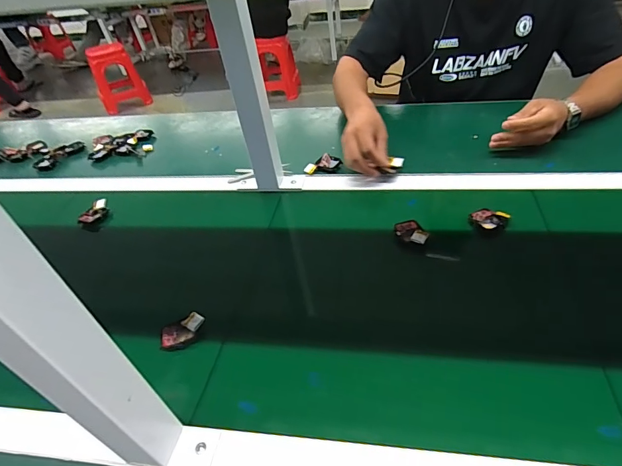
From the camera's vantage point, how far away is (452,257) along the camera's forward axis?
0.630 metres

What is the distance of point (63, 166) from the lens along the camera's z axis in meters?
0.866

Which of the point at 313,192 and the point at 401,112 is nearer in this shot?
the point at 313,192

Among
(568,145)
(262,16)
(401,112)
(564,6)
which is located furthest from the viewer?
(262,16)

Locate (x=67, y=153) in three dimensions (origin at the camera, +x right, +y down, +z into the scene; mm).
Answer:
(-528, -174, 887)

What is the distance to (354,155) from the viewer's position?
2.109 feet

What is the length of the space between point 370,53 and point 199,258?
0.570 meters

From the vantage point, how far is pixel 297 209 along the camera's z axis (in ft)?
2.296

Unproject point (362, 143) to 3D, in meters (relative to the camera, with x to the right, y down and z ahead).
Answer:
(0.084, -0.144, 0.627)

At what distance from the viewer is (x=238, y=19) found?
51.8 centimetres

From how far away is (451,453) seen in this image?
34.4 cm

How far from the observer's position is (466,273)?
2.023 ft

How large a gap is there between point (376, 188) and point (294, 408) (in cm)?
39.0

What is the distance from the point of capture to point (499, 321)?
601 millimetres

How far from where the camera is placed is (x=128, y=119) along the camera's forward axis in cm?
101.4

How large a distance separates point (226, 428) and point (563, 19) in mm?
954

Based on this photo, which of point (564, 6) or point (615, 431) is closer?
point (615, 431)

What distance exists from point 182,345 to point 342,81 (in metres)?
0.596

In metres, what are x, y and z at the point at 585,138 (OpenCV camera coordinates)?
(0.495, -0.170, 0.677)

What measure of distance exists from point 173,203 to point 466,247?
0.515 m

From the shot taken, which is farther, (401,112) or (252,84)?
(401,112)

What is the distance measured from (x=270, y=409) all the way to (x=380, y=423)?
11.5cm

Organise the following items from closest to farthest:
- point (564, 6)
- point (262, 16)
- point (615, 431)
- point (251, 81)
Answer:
point (615, 431) → point (251, 81) → point (564, 6) → point (262, 16)
